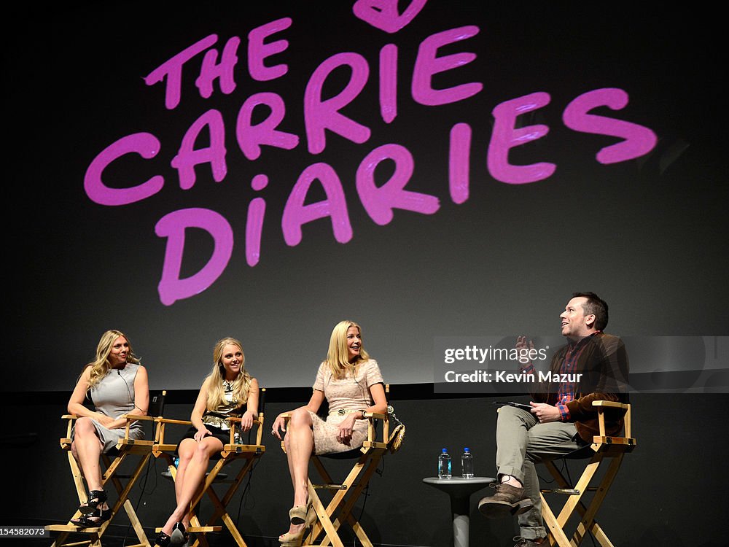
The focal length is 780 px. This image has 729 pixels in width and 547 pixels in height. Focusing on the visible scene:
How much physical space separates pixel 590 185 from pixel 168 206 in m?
2.85

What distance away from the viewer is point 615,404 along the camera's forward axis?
3247 millimetres

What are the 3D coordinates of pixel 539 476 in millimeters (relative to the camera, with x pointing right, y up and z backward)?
(950, -1105, -4266)

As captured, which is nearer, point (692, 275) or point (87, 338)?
point (692, 275)

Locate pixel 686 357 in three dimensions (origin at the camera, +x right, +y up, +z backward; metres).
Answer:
(1.55, -0.41, -3.77)

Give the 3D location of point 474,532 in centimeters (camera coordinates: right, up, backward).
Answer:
(58, -138, -417)

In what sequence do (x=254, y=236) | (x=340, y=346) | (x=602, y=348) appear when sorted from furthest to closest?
(x=254, y=236) → (x=340, y=346) → (x=602, y=348)

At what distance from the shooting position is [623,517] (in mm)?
3840

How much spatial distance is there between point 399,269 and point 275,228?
0.93 m

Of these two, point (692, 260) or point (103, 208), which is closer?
point (692, 260)

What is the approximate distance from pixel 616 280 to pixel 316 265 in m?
1.79

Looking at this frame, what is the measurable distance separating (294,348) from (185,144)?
68.4 inches

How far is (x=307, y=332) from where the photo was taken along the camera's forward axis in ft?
15.7

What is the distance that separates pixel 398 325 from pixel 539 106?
4.84 feet

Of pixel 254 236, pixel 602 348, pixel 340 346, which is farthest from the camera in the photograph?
pixel 254 236

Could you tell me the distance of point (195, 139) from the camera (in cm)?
546

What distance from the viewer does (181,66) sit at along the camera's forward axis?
18.6ft

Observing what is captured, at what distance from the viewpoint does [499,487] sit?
303cm

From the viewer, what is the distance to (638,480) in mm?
3840

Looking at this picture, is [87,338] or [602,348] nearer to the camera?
[602,348]

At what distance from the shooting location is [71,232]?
569cm

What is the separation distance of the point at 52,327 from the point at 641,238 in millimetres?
3994

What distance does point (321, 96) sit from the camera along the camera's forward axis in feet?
16.7
